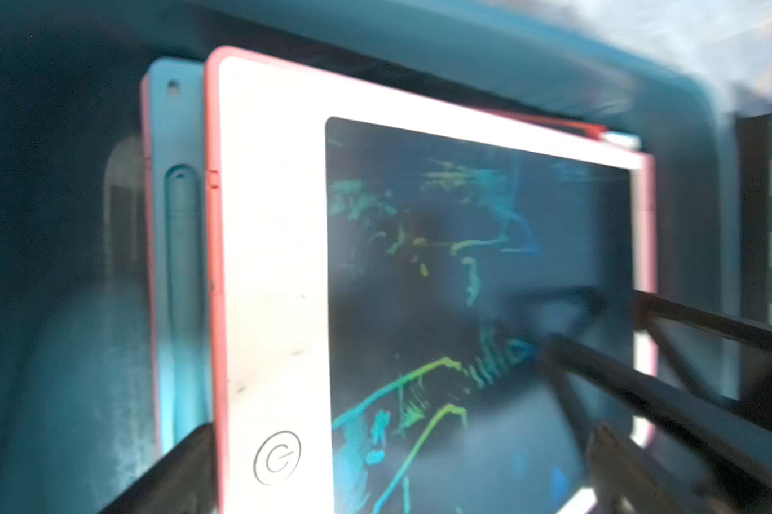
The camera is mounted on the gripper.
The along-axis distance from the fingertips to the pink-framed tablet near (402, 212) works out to 0.055 metres.
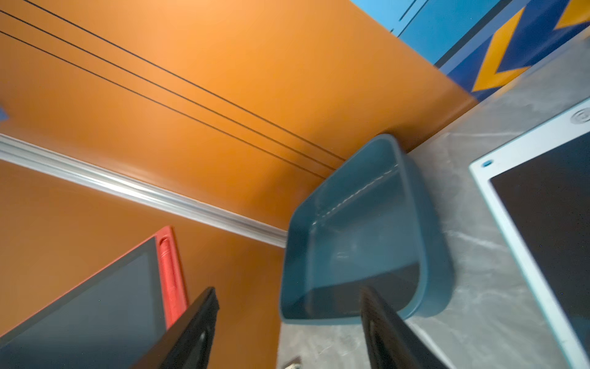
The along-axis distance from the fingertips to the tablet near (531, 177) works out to 0.129 metres.
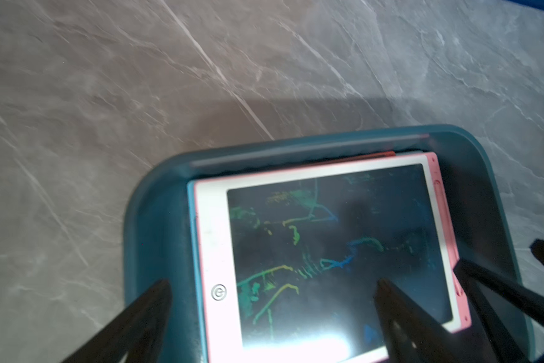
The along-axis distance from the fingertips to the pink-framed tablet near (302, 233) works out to 0.104 metres.
